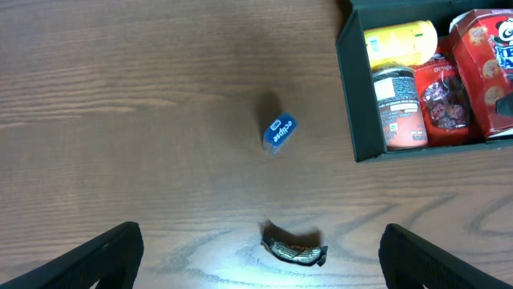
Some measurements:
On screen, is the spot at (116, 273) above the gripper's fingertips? no
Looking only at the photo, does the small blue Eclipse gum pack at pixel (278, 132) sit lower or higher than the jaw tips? higher
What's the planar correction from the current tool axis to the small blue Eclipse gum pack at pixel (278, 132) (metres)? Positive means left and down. -0.022, 0.043
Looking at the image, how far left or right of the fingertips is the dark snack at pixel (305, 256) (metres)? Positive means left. -0.057
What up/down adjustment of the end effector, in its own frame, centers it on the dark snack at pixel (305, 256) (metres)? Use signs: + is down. 0.183
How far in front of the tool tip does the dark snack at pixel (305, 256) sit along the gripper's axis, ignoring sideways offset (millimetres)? 148
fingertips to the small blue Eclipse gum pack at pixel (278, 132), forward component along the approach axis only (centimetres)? 19.3
